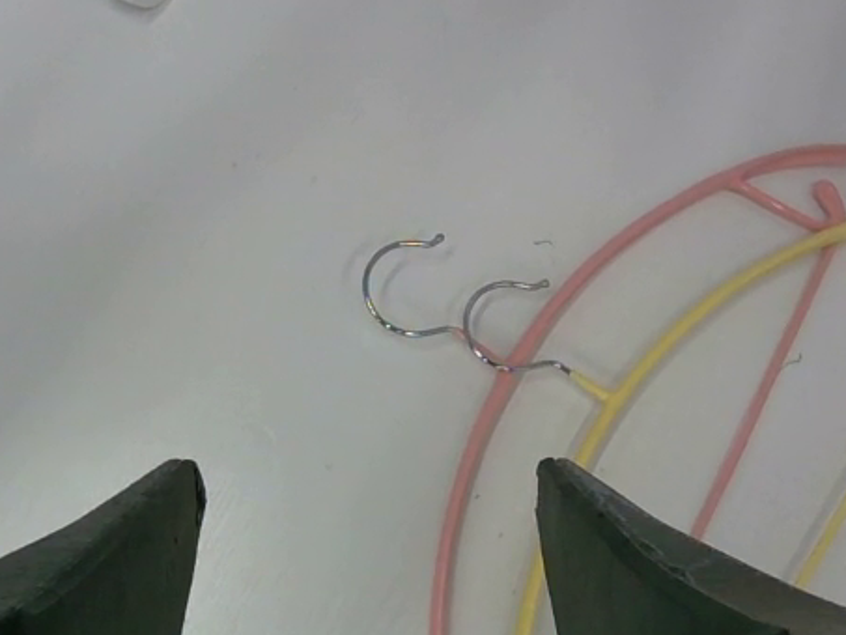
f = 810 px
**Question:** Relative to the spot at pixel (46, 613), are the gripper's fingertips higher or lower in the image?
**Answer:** higher

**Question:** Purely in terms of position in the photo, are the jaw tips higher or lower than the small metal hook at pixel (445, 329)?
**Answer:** lower

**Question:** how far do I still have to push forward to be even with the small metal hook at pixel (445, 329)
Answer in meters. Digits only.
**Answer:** 0.19

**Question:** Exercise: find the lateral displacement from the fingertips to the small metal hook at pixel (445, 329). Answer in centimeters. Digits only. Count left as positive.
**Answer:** -4

